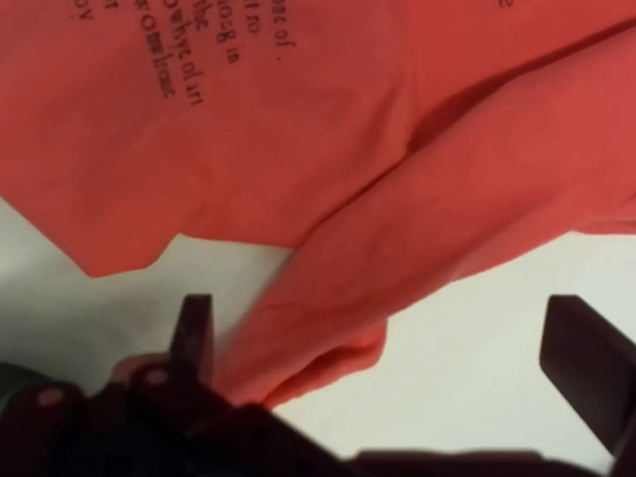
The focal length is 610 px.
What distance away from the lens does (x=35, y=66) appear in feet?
0.59

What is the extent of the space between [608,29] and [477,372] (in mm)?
150

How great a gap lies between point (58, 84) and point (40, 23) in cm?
1.9

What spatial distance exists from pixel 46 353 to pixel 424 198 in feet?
0.57

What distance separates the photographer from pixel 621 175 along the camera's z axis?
240 millimetres

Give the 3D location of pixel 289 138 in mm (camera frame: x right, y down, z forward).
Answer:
(-11, -39, 236)

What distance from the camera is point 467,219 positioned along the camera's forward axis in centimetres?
23.0

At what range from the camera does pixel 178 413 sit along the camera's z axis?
0.10 metres

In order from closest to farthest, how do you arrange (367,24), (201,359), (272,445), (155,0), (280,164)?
1. (272,445)
2. (201,359)
3. (155,0)
4. (367,24)
5. (280,164)

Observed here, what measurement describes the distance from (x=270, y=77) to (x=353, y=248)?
2.76 inches

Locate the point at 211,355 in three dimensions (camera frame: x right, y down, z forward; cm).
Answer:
(-2.6, 2.9, 14.8)

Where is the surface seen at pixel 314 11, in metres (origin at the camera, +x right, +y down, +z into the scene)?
(-0.002, -0.076, 0.207)

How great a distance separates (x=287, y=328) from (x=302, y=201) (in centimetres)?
5.1

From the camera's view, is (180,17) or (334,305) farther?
(334,305)

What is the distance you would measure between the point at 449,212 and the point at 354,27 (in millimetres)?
75

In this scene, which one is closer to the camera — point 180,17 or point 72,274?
point 180,17

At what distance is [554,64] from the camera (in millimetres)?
239

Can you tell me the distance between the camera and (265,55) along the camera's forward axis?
0.21m

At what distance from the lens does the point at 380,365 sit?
0.27m

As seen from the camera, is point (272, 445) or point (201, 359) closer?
point (272, 445)

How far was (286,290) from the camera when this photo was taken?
23.8cm

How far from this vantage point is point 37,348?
256mm

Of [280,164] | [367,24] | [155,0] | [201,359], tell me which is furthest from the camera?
[280,164]
